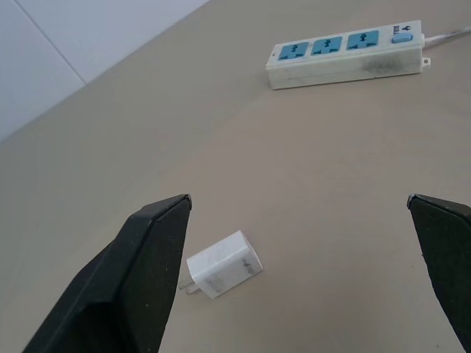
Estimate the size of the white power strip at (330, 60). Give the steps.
True size ≈ 16.4 cm
Endpoints: (267, 72), (423, 45)
Apparent size = √((423 - 267)² + (72 - 45)²) = 158 px
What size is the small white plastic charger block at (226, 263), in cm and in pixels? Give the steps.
True size ≈ 4.6 cm
Endpoints: (194, 282), (253, 248)
Apparent size = √((253 - 194)² + (282 - 248)²) = 68 px
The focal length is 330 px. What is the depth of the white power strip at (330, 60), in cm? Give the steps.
Depth = focal length × true size / apparent size = 330 × 16.4 / 158 = 34.3 cm
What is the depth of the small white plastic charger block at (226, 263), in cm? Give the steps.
Depth = focal length × true size / apparent size = 330 × 4.6 / 68 = 22.3 cm
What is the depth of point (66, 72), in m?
0.59
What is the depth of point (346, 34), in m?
0.38
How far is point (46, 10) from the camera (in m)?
0.53
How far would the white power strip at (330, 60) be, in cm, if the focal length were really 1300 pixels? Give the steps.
Depth = focal length × true size / apparent size = 1300 × 16.4 / 158 = 134.9 cm
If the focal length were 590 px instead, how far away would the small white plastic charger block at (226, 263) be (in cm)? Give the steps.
Depth = focal length × true size / apparent size = 590 × 4.6 / 68 = 39.9 cm
